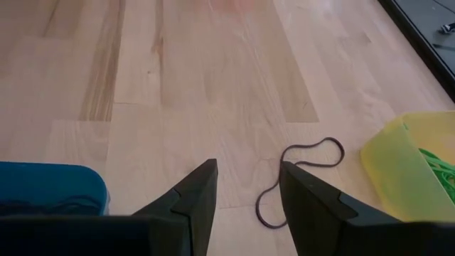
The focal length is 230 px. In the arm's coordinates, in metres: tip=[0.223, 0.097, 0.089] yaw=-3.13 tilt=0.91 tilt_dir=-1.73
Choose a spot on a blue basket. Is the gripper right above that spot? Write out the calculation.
Blue basket: pixel (40, 184)
Where the gripper would land: (216, 212)
Gap right in the image ≈ -0.117 m
Gap up in the image ≈ 0.003 m
Image right, in the arm's axes = (cos(yaw), sin(yaw)) = (cos(-3.13), sin(-3.13)) = (-1.000, -0.012)
Image up, in the arm's axes = (-sin(yaw), cos(yaw)) = (0.012, -1.000)
Move = gap right × image right + gap up × image up = -0.117 × (-1.000, -0.012) + 0.003 × (0.012, -1.000) = (0.117, -0.002) m
Target = tip + move = (0.223, 0.097) + (0.117, -0.002) = (0.340, 0.095) m
Distance to move = √(0.117² + (-0.002)²) = 0.117 m
Lined up (within 0.02 m)? 0.117 ≥ 0.02, so no
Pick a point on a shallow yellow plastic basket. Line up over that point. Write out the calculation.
Shallow yellow plastic basket: pixel (416, 200)
Where the gripper would land: (216, 212)
Gap right in the image ≈ 0.185 m
Gap up in the image ≈ 0.013 m
Image right, in the arm's axes = (cos(yaw), sin(yaw)) = (cos(-3.13), sin(-3.13)) = (-1.000, -0.012)
Image up, in the arm's axes = (-sin(yaw), cos(yaw)) = (0.012, -1.000)
Move = gap right × image right + gap up × image up = 0.185 × (-1.000, -0.012) + 0.013 × (0.012, -1.000) = (-0.185, -0.015) m
Target = tip + move = (0.223, 0.097) + (-0.185, -0.015) = (0.038, 0.082) m
Distance to move = √((-0.185)² + (-0.015)²) = 0.186 m
Lined up already (within 0.02 m)? 0.186 ≥ 0.02, so no
